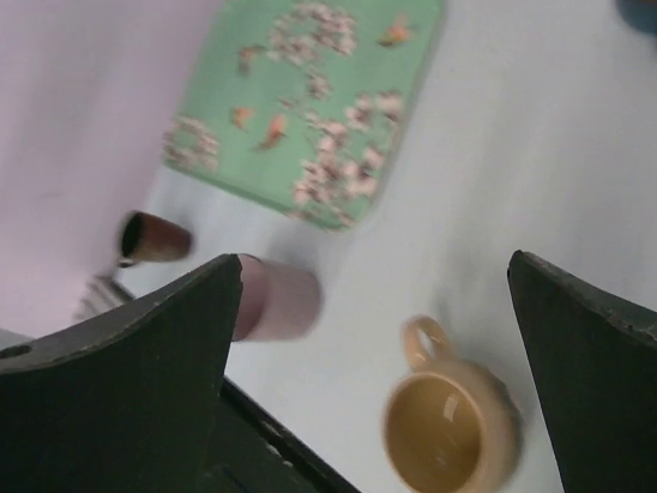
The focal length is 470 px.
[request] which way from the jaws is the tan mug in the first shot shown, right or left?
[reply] right
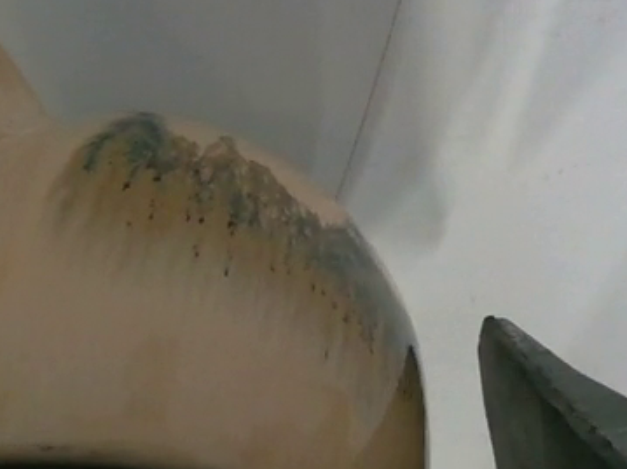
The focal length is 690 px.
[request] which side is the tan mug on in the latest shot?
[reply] left
